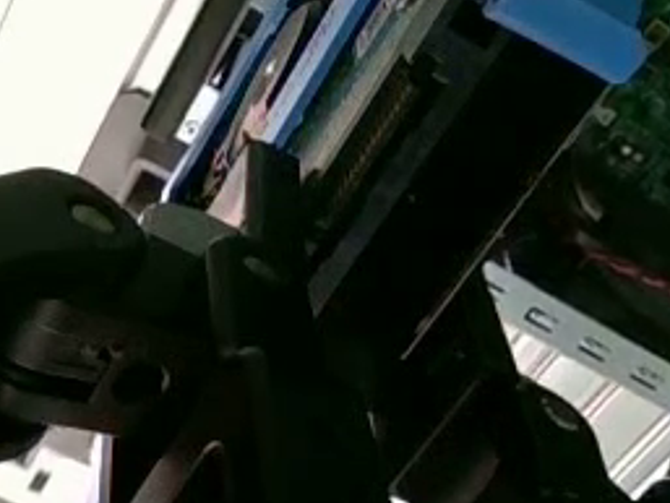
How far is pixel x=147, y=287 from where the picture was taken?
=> about 110mm
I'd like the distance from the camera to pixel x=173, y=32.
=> about 470mm
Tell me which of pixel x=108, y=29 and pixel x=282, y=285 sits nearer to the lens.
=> pixel x=282, y=285
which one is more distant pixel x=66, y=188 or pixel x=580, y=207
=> pixel x=580, y=207
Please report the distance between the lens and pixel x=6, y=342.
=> about 102mm
